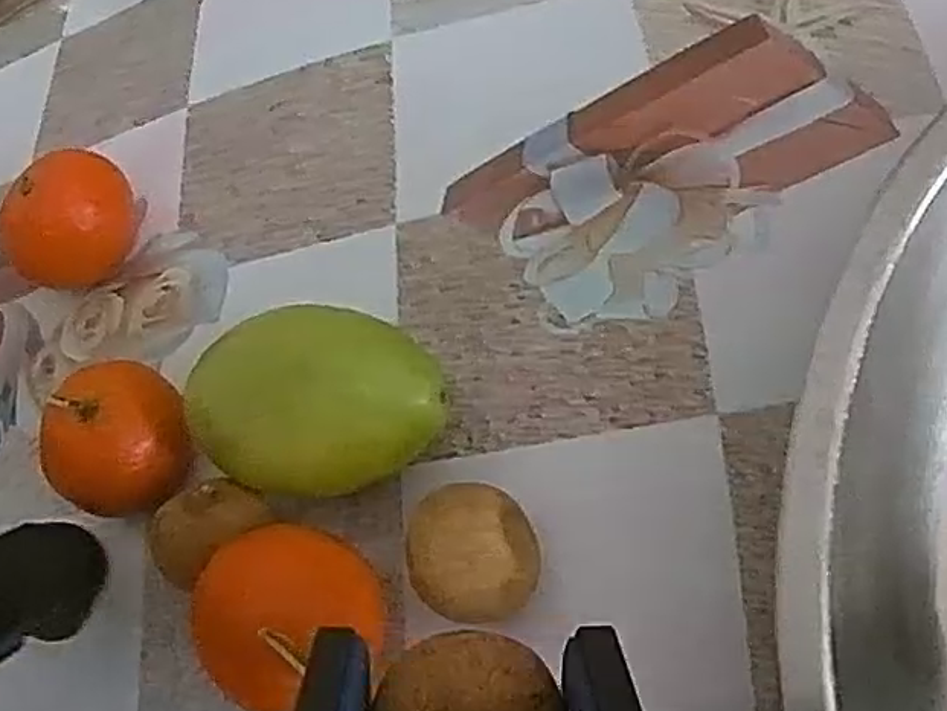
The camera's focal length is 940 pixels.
> Should the green fruit located at [310, 395] go left or right if it is to be horizontally centred in this photo? Answer in JSON.
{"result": "right"}
> Does the green fruit located at [310, 395] measure more than 2 centimetres in width? Answer in JSON.
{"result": true}
